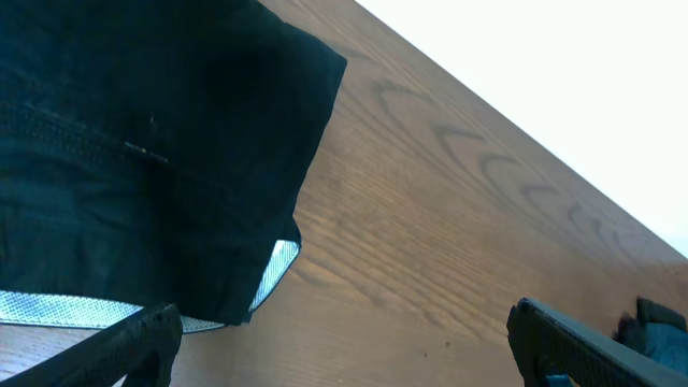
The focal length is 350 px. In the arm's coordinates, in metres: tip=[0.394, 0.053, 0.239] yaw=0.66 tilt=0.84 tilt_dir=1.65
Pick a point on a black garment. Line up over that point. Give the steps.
Black garment: pixel (168, 95)
Spot straight below the gripper: (209, 286)
Offset right in the image ≈ -0.042 m
Offset up in the image ≈ 0.129 m
Image right, in the arm's axes = (cos(yaw), sin(yaw)) = (cos(0.66), sin(0.66)) = (0.790, 0.613)
Image up, in the arm's axes = (-sin(yaw), cos(yaw)) = (-0.613, 0.790)
Move = offset right × image right + offset up × image up = -0.042 × (0.790, 0.613) + 0.129 × (-0.613, 0.790) = (-0.112, 0.076) m
Goal = tip + move = (0.394, 0.053) + (-0.112, 0.076) = (0.282, 0.129) m
Distance to move = √((-0.112)² + 0.076²) = 0.135 m
Lined up to begin with (within 0.02 m)? 0.135 ≥ 0.02, so no
